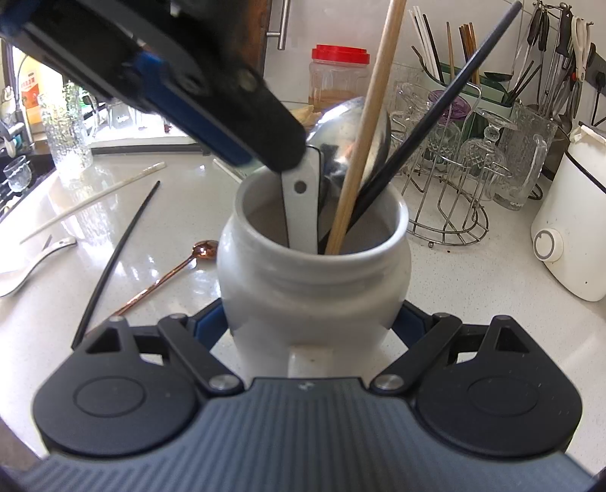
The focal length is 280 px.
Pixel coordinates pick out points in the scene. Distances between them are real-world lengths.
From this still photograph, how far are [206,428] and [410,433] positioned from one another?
0.126 feet

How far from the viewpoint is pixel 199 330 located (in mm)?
87

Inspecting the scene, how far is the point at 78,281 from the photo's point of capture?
0.659ft

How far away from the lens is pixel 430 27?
355mm

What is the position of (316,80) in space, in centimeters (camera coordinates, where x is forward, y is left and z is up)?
(38.7, -1.4, 24.0)

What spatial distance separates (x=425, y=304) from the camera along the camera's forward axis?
0.221 metres

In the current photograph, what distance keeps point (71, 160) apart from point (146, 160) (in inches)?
5.76

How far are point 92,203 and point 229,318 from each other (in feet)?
1.072

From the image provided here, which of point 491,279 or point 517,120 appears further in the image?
point 517,120

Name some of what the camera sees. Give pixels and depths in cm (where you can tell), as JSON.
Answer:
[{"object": "white chopstick", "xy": [92, 199], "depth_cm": 29.5}, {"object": "wooden stick", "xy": [360, 151], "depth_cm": 8.5}, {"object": "copper spoon", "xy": [171, 273], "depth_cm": 22.0}, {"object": "white-handled utensil", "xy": [301, 201], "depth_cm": 9.4}, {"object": "white spoon", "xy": [34, 265]}, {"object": "white jar", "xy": [314, 265], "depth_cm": 7.3}]

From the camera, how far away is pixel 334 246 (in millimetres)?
96

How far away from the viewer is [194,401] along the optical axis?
0.049 meters

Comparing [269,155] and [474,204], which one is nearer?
[269,155]

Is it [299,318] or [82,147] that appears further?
[82,147]

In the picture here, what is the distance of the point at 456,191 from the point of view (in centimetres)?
35.8

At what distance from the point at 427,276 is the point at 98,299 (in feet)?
0.990

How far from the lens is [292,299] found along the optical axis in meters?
0.080

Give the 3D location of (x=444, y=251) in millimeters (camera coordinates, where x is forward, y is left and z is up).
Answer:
(273, -145, -17)
